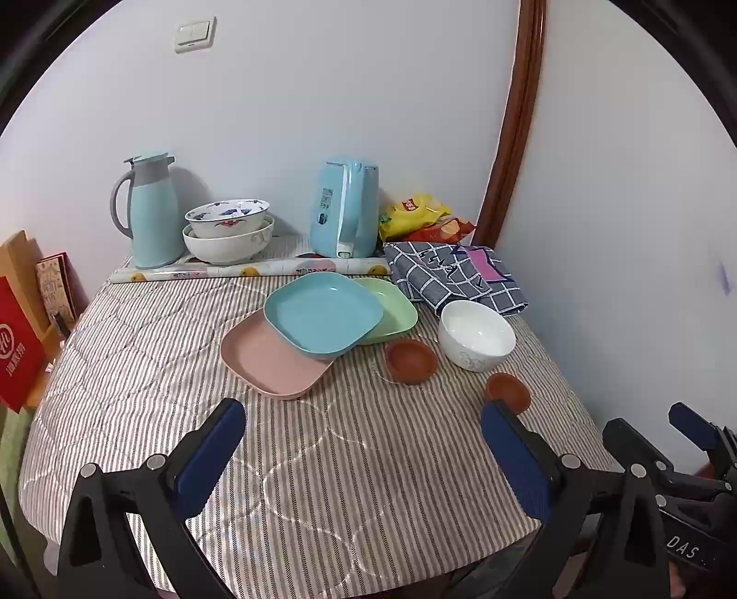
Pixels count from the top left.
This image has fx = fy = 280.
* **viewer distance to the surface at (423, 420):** 12.8 inches
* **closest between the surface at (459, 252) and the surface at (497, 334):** the surface at (497, 334)
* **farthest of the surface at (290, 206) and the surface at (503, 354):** the surface at (290, 206)
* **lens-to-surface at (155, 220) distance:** 16.9 inches
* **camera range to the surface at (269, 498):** 8.9 inches
